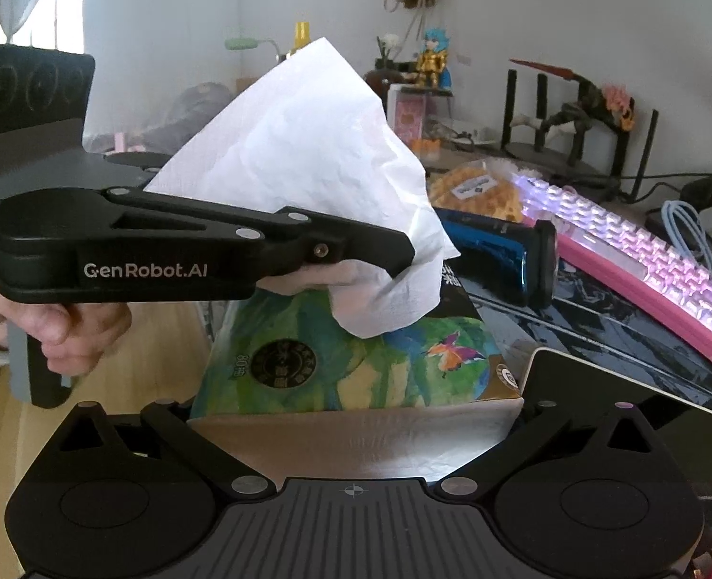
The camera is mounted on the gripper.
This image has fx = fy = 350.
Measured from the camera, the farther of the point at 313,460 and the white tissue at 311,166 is the white tissue at 311,166.
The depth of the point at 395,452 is 3.8 in.
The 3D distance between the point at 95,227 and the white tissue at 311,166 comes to 3.0 in.
